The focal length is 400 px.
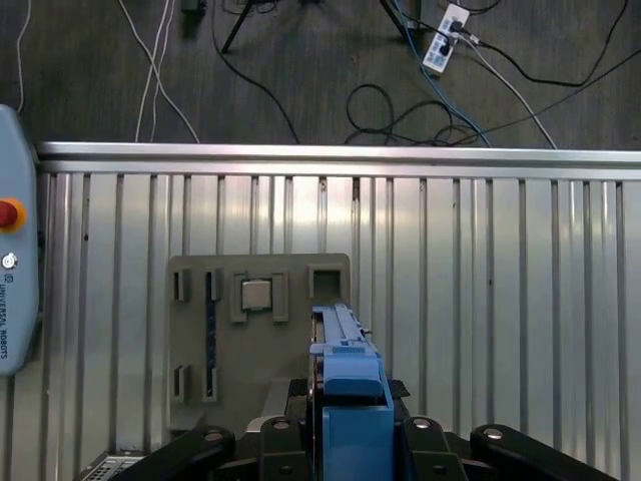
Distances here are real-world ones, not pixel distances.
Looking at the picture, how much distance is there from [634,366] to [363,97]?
3.599 feet

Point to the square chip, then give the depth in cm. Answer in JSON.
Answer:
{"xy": [257, 293], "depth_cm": 44.8}

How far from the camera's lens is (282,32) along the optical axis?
133.7 centimetres

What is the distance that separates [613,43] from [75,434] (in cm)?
183.6

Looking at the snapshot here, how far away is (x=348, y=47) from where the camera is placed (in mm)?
1337

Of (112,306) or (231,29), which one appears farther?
(231,29)

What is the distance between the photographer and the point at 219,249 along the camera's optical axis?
0.470 metres

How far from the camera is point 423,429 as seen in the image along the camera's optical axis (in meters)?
0.111

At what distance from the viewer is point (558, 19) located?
4.468 ft

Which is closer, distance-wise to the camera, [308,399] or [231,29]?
[308,399]

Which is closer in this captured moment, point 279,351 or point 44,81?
point 279,351

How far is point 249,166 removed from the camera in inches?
18.57

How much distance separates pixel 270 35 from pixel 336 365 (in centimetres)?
143.1

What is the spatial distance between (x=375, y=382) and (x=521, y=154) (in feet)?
1.462

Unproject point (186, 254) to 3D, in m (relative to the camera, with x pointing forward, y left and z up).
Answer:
(0.470, 0.155, -0.011)

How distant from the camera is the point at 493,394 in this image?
46.4 centimetres

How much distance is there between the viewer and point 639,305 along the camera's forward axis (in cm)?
47.2

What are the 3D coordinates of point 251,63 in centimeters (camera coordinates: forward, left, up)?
(133.2, 22.3, 61.1)
